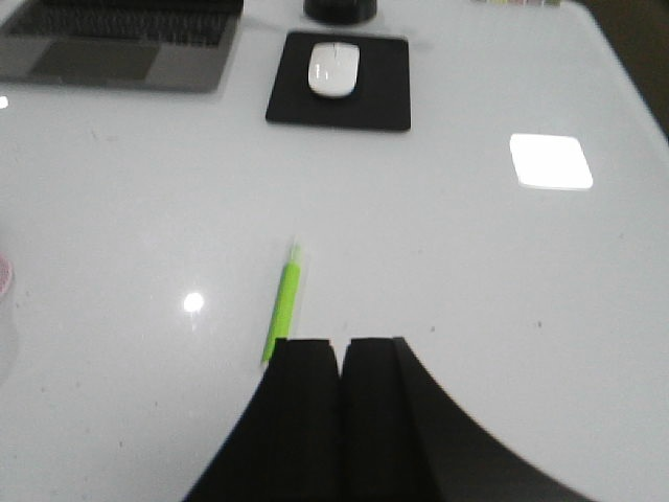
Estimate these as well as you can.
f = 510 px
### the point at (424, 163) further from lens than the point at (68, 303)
Yes

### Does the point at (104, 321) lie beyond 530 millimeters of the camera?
No

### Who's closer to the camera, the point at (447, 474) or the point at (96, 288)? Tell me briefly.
The point at (447, 474) is the nearer one.

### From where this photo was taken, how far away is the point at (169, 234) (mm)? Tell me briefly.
I'd estimate 463 millimeters.

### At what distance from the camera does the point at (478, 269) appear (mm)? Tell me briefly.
Looks like 452 millimeters.

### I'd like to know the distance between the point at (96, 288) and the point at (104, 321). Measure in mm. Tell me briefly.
roughly 34 millimeters

